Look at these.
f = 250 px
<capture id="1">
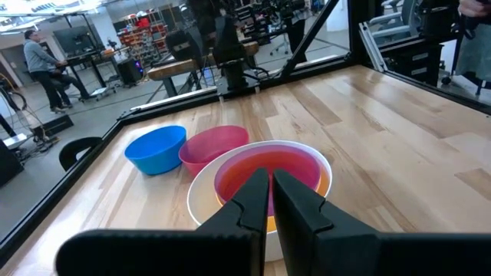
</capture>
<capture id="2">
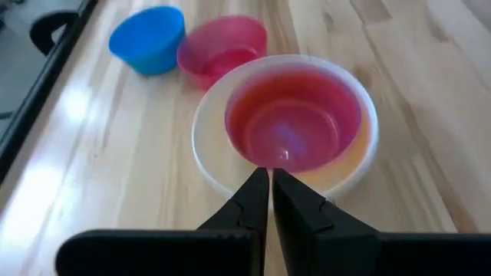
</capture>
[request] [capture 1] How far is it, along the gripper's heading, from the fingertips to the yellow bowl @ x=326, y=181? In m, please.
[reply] 0.121
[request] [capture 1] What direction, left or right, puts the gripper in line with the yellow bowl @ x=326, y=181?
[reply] right
